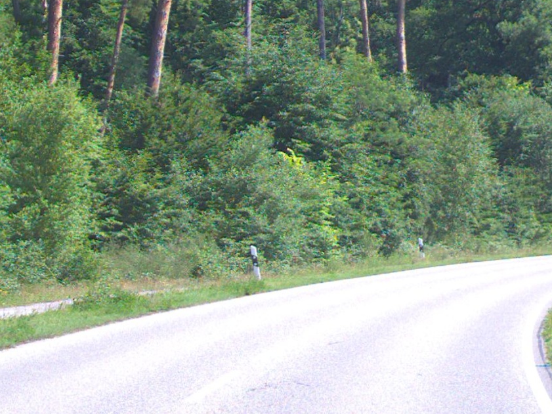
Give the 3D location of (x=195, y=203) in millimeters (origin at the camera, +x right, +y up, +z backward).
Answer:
(-2751, 113, -76457)

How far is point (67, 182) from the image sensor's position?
61.0m

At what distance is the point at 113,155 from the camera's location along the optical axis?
231ft

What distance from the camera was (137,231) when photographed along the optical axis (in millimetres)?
75937

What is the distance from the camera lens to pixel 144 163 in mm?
76569

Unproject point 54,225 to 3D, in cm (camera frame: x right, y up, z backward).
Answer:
(-606, -50, -6153)

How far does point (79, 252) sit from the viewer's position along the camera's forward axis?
61.7m

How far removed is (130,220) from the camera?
75940mm

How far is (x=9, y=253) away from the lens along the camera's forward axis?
57865 millimetres

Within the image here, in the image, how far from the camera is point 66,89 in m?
61.5

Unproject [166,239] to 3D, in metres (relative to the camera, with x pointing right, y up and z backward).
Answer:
(-3.74, -1.10, -76.90)

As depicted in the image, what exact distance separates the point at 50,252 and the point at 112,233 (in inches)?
466

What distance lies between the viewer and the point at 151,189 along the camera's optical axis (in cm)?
7617
